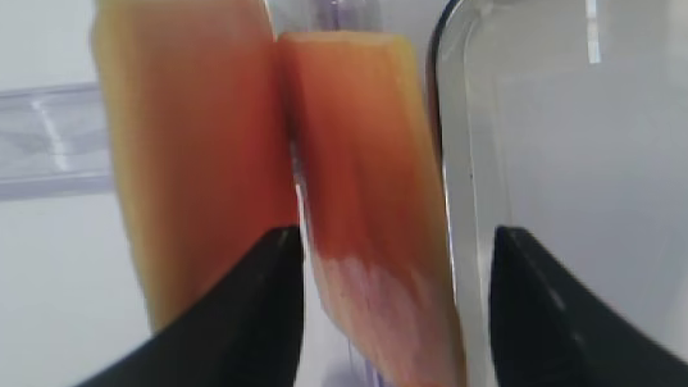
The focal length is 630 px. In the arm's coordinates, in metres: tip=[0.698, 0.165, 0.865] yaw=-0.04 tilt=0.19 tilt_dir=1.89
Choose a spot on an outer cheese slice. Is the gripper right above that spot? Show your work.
Outer cheese slice: pixel (187, 174)
Spot straight below the gripper: (397, 251)
Offset right in the picture ≈ -0.036 m
Offset up in the picture ≈ 0.019 m
Picture right, in the arm's axes = (cos(yaw), sin(yaw)) = (cos(-0.04), sin(-0.04)) = (0.999, -0.040)
Picture up, in the arm's axes = (-sin(yaw), cos(yaw)) = (0.040, 0.999)
Move = offset right × picture right + offset up × picture up = -0.036 × (0.999, -0.040) + 0.019 × (0.040, 0.999) = (-0.035, 0.020) m
Goal = tip + move = (0.698, 0.165) + (-0.035, 0.020) = (0.663, 0.185) m
Length of the move = √((-0.035)² + 0.020²) = 0.040 m
Lined up (within 0.02 m)? 0.040 ≥ 0.02, so no
